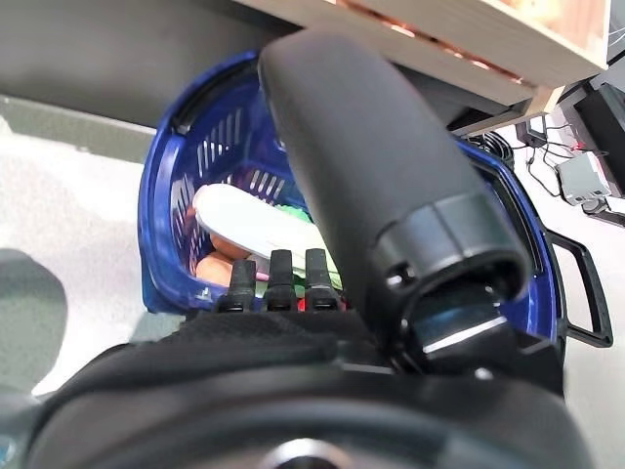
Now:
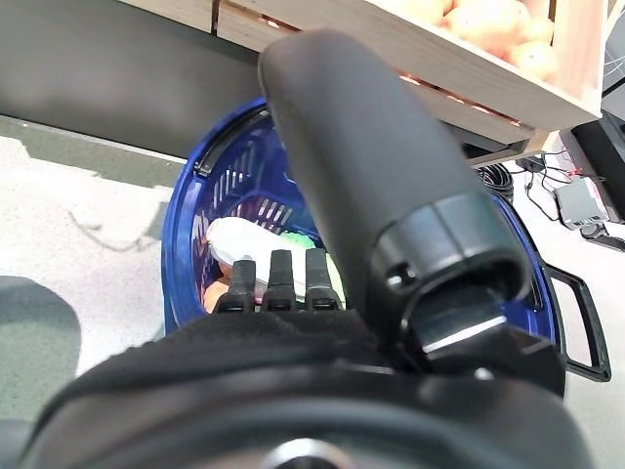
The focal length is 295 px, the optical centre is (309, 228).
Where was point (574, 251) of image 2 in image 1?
[576, 226]
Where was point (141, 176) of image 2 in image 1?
[128, 151]
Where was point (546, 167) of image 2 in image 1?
[548, 142]
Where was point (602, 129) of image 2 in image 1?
[604, 102]
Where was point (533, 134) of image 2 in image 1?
[536, 93]
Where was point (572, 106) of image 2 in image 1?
[576, 56]
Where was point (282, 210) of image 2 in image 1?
[274, 182]
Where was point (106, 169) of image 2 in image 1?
[93, 144]
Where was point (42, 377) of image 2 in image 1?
[33, 353]
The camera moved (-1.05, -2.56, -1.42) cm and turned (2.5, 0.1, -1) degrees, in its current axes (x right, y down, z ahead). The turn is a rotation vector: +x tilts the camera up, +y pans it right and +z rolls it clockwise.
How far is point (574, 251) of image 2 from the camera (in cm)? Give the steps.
Match in image 1: (576, 226)
Lens distortion: small
Corrected for the turn = (576, 226) rotated by (-2.5, -0.1, 1) degrees = (575, 244)
Shift in y = 244 - 251 = -7 px, too small to triangulate
Estimated depth ≈ 101.0 cm
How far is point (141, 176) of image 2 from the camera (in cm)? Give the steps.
Match in image 1: (128, 151)
Lens distortion: small
Corrected for the turn = (128, 151) rotated by (-2.5, -0.1, 1) degrees = (130, 161)
Shift in y = 161 - 176 = -15 px
Pixels from centre = 161 - 228 = -67 px
Depth = (focal length · move down - pixels from centre · move ahead) / shift = (295 · (-2.56) - (-67) · (-1.42)) / (-15) = (-755.2 - 95.14) / (-15) = -850.34 / (-15) = 56.7 cm
